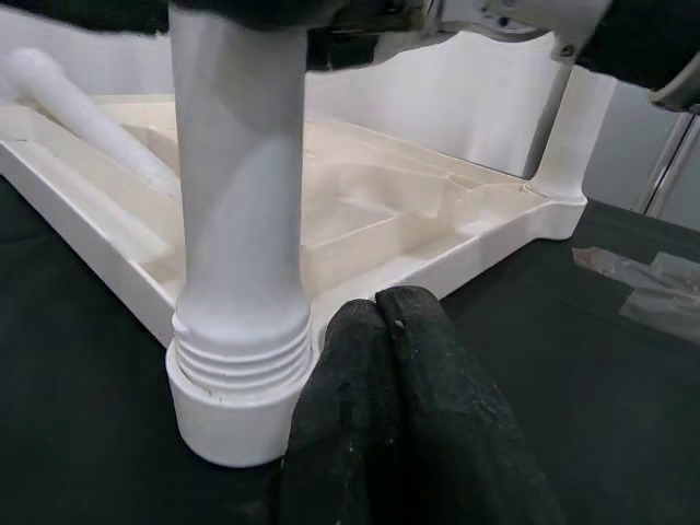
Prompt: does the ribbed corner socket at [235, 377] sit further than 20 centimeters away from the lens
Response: no

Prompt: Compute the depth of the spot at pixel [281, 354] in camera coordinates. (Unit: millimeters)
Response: 136 millimeters from the camera.

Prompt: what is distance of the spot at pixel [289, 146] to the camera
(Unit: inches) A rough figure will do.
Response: Close to 4 inches.

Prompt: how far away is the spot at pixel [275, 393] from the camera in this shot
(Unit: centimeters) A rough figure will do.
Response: That's 14 centimeters.

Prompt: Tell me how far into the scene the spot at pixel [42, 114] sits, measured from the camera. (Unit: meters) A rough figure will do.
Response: Approximately 0.37 meters.

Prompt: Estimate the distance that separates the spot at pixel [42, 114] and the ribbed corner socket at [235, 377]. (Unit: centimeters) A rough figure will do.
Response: Close to 36 centimeters.

